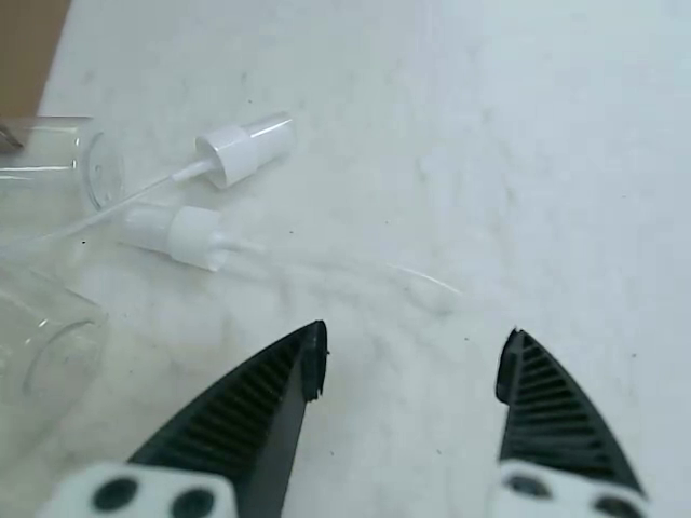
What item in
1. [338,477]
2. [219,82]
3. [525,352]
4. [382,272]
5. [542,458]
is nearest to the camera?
[542,458]

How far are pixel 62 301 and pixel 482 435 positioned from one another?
15.8 centimetres

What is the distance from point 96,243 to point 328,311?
3.78 inches

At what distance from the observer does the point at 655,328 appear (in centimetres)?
18.7

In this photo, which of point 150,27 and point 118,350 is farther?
point 150,27

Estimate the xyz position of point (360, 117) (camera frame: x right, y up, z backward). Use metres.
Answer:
(0.002, 0.069, -0.234)

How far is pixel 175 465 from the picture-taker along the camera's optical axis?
0.08m

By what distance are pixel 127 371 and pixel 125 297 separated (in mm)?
29

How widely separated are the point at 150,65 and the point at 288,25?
0.08 meters

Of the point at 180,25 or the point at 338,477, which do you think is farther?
the point at 180,25

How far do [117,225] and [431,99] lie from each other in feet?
0.51

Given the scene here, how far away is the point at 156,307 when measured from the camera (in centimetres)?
18.1

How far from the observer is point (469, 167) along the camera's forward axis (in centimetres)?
22.2

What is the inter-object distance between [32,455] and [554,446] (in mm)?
156

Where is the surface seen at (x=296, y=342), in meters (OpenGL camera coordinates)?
(-0.015, -0.021, -0.124)

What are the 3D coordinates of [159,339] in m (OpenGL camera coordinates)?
(-0.070, -0.029, -0.175)

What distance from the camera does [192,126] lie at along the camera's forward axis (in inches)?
8.87

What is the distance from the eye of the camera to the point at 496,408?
0.554 ft

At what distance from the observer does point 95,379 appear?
0.17 metres

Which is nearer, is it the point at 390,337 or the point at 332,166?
the point at 390,337

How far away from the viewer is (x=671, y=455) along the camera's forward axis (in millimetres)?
164

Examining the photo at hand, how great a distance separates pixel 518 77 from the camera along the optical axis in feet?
0.83

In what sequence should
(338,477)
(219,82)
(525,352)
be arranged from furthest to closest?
(219,82), (338,477), (525,352)
